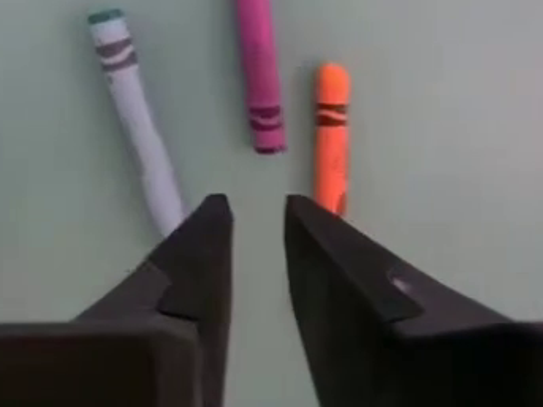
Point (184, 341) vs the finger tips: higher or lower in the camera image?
lower
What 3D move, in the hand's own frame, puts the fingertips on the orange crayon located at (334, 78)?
0.8 inches right, then 0.9 inches up, then 1.2 inches forward
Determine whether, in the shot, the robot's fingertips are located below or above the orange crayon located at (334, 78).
below
